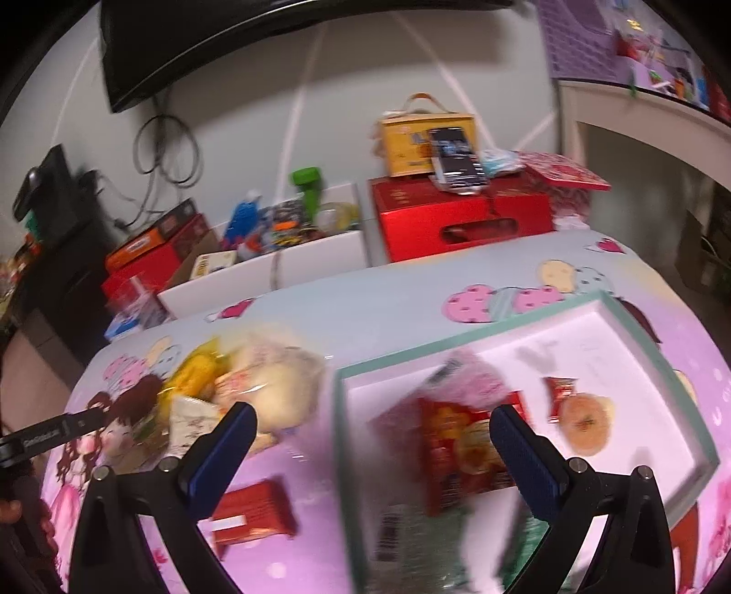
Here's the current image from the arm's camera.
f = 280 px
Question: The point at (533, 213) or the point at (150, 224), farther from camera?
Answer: the point at (150, 224)

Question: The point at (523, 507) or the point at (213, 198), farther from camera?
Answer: the point at (213, 198)

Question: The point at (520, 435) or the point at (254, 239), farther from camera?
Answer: the point at (254, 239)

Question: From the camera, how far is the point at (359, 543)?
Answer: 15.0 cm

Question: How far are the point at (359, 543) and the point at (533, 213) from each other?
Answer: 54.2 cm

